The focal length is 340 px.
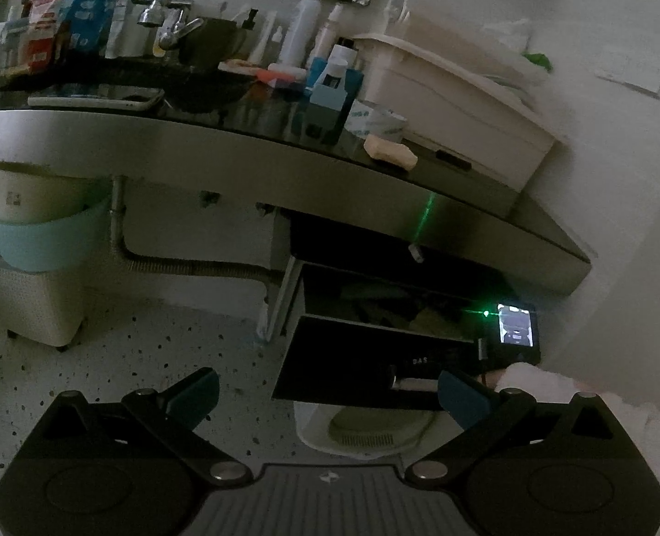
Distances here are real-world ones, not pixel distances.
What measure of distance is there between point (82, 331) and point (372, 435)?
0.90 metres

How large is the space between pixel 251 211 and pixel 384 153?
22.12 inches

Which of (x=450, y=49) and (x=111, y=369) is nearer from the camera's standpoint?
(x=450, y=49)

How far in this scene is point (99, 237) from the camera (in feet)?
1.97

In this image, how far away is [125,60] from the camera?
1.831ft

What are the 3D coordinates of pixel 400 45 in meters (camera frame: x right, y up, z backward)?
(0.103, 0.329, -0.419)

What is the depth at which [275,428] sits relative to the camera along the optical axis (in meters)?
0.85

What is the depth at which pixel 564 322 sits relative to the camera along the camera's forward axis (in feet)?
1.63

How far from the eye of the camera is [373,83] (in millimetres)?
487

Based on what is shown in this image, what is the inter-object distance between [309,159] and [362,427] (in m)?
0.66

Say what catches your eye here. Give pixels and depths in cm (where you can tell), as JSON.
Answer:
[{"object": "soap bar", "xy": [390, 152], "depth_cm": 36.5}, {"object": "counter", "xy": [192, 135], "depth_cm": 29.9}, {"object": "speckled floor", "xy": [146, 337], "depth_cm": 93.4}, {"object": "tap", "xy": [151, 17]}, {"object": "drawer", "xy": [372, 360]}, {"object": "white box", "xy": [450, 103], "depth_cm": 49.3}]

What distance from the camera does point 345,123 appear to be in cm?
44.5

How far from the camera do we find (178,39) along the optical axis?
542 mm

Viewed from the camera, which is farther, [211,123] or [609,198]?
[609,198]

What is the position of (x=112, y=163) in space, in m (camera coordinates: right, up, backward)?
(-0.233, 0.116, -0.300)

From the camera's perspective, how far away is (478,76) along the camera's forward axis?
44.5cm

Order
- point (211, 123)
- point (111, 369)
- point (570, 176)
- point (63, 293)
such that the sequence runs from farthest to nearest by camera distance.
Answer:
point (111, 369) → point (63, 293) → point (570, 176) → point (211, 123)

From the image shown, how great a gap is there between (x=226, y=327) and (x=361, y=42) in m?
0.92
